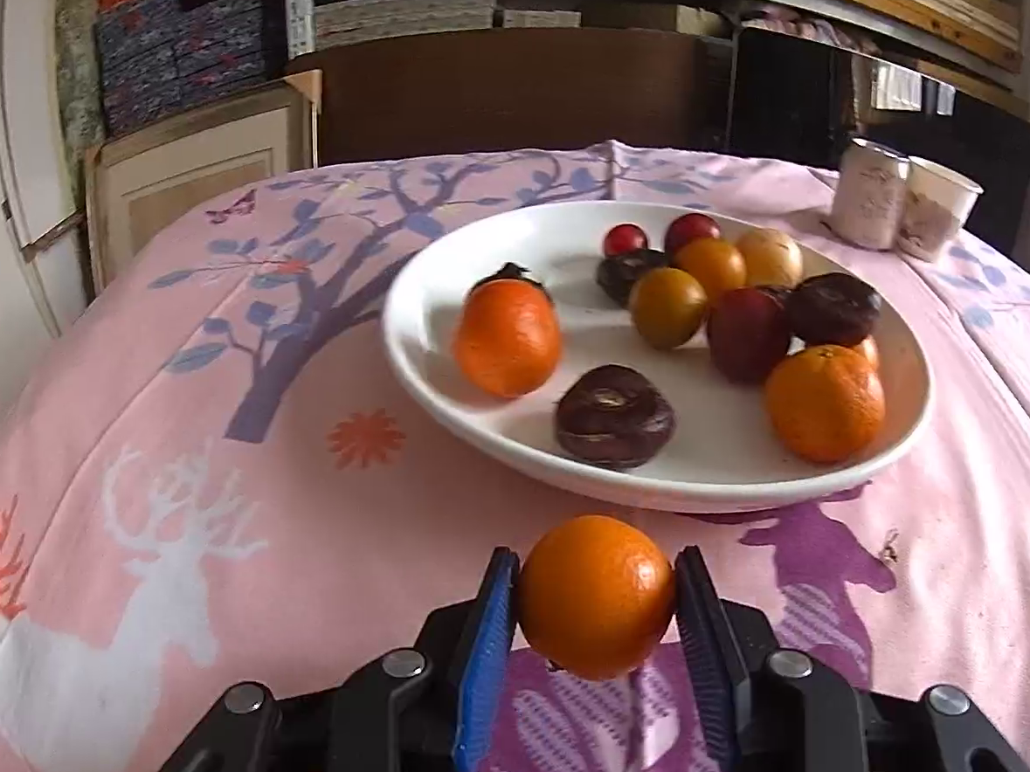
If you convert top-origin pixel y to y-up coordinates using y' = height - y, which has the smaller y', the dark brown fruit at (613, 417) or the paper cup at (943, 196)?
the dark brown fruit

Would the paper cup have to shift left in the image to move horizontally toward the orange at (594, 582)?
yes

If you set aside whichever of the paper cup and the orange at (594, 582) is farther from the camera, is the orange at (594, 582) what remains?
yes

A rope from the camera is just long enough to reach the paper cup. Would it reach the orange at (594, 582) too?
yes

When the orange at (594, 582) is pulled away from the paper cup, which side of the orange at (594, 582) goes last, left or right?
right

